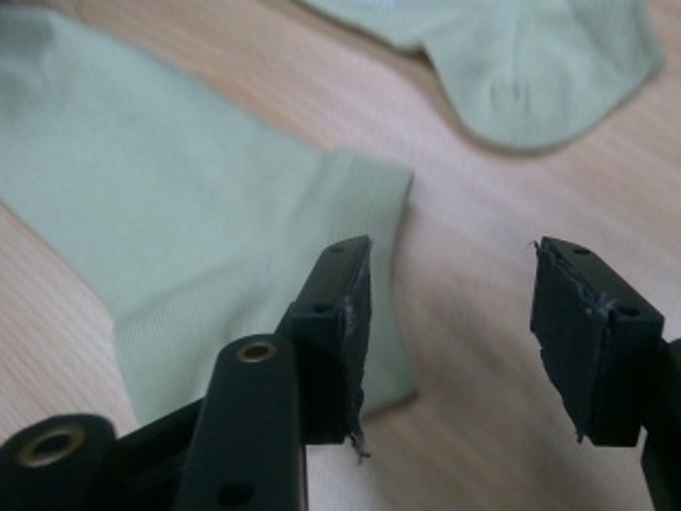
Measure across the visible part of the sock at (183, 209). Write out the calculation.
Real size ≈ 12.4 cm
Opposite edges: (17, 213), (400, 206)
Size in the image = √((400 − 17)² + (213 − 206)²) = 383 px
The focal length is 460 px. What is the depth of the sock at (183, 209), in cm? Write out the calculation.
Depth = focal length × real size ÷ size in the image = 460 × 12.4 ÷ 383 = 14.9 cm
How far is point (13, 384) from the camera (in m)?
0.13
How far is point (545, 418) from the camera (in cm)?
11.9
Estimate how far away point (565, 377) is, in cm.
8.3
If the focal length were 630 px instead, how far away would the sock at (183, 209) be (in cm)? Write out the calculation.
Depth = focal length × real size ÷ size in the image = 630 × 12.4 ÷ 383 = 20.4 cm
